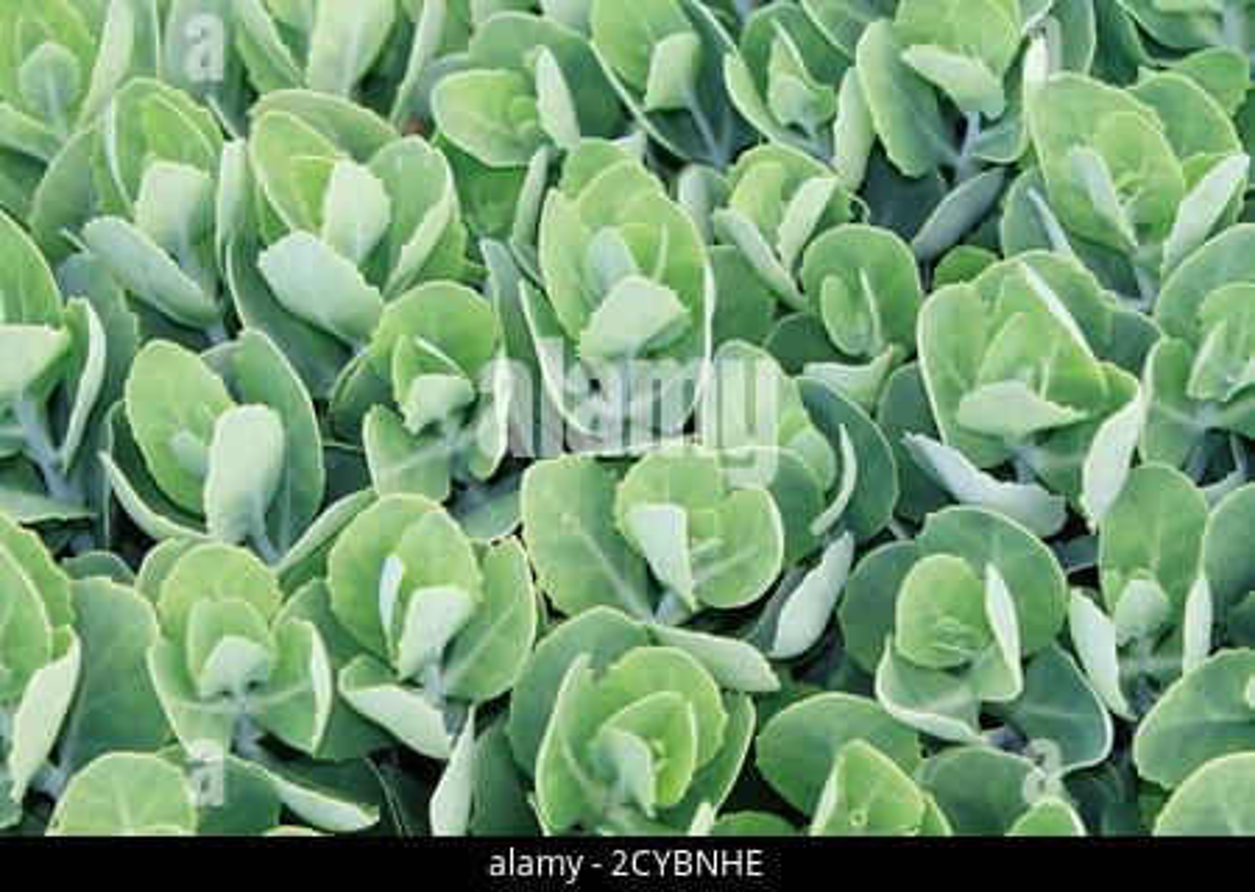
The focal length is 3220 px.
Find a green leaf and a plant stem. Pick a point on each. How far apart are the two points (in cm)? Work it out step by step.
Green leaf: pixel (824, 742), depth ≈ 97.8 cm
Plant stem: pixel (43, 450), depth ≈ 106.2 cm
Difference in the image plane ≈ 26.7 cm
Depth difference = 106.2 − 97.8 = 8.4 cm
Distance = √(difference in the image plane² + depth difference²) = √(26.7² + 8.4²) = 28.0 cm
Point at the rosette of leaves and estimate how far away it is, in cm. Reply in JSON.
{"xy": [679, 558], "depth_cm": 98.1}
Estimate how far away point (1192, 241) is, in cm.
107.5
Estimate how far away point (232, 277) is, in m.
1.085
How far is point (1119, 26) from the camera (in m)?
1.190
